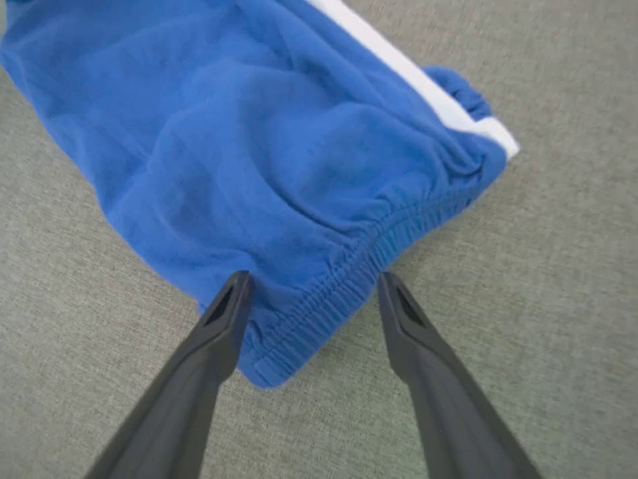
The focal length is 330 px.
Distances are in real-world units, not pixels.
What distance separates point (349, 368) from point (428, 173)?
0.08 m

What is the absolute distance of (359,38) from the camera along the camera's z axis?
143 millimetres

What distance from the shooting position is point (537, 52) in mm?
159

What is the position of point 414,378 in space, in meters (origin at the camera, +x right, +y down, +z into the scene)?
(0.022, 0.033, 0.077)

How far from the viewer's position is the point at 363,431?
132 millimetres

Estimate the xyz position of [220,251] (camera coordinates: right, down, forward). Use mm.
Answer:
(-37, 5, 123)

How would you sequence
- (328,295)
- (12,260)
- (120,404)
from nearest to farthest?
(328,295)
(120,404)
(12,260)

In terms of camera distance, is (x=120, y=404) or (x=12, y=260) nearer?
(x=120, y=404)

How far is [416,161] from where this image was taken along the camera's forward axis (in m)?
0.12

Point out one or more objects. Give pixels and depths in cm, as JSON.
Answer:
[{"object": "stretchy waistband", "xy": [350, 279], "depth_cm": 11.8}]

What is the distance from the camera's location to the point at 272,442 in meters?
0.14

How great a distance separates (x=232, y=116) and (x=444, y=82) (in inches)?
3.60

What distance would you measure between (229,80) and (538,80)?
5.65 inches

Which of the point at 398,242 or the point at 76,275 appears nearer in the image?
the point at 398,242

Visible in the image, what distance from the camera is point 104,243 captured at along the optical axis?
0.16m

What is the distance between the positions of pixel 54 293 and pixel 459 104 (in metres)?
0.21

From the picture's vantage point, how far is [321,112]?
131 mm

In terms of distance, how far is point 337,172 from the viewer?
0.399ft
